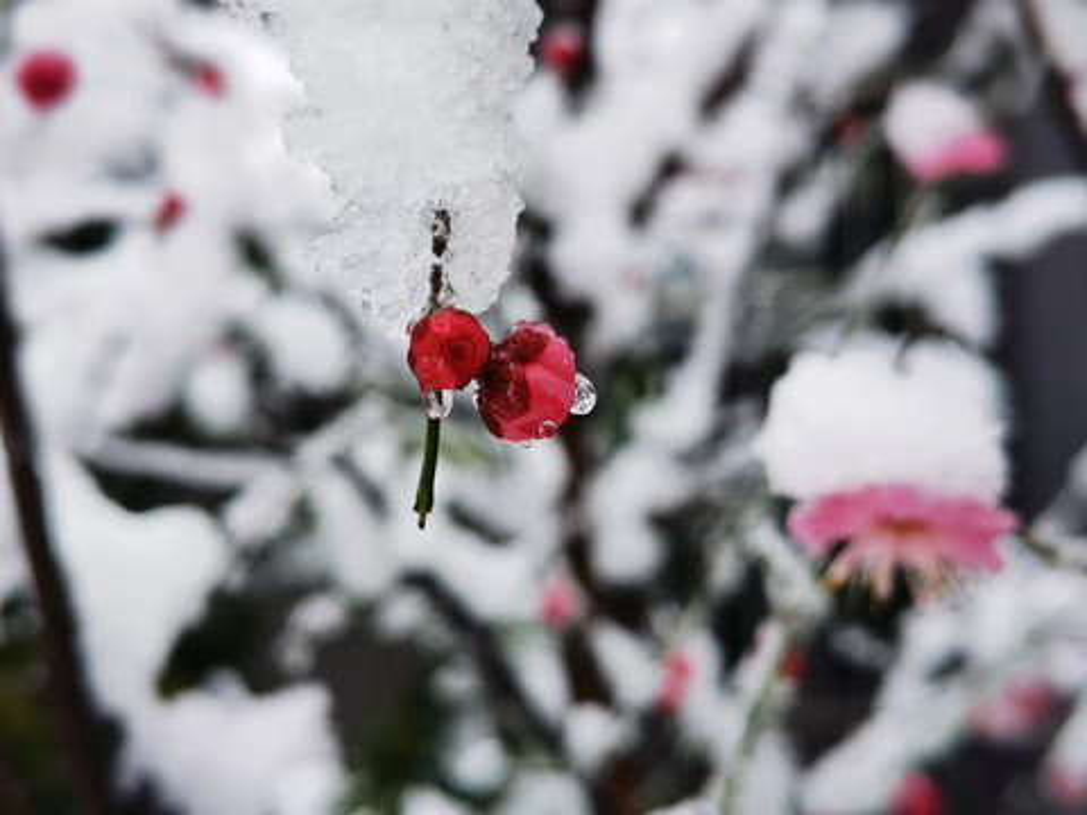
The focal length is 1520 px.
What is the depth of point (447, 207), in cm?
12.2
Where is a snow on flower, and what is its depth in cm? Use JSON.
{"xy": [888, 462], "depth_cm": 17.2}
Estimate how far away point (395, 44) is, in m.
0.12
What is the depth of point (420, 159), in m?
0.12
